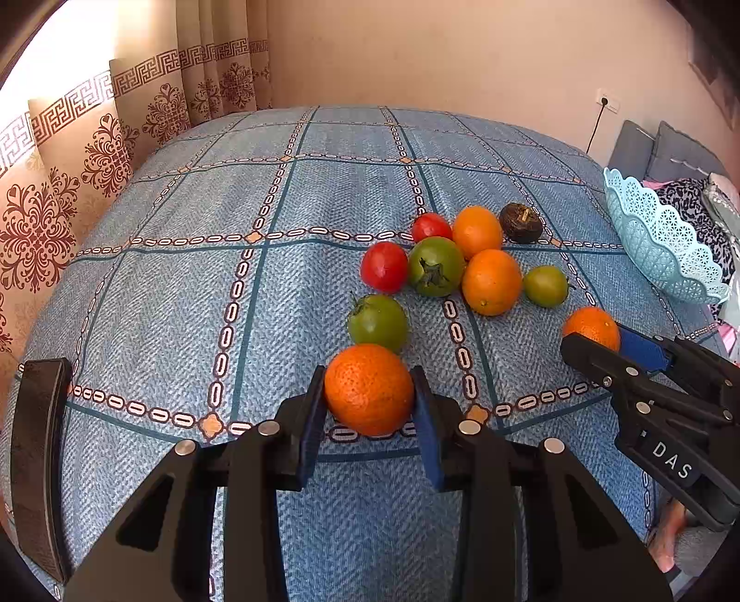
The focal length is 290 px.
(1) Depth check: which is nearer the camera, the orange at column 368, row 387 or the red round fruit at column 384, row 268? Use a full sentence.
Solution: Between the red round fruit at column 384, row 268 and the orange at column 368, row 387, the nearer to the camera turns out to be the orange.
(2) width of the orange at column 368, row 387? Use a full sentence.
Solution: To grasp the orange at column 368, row 387, the gripper must open about 0.033 m.
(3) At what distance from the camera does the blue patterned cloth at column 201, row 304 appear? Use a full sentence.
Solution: The photo places the blue patterned cloth at column 201, row 304 at a depth of 0.151 m.
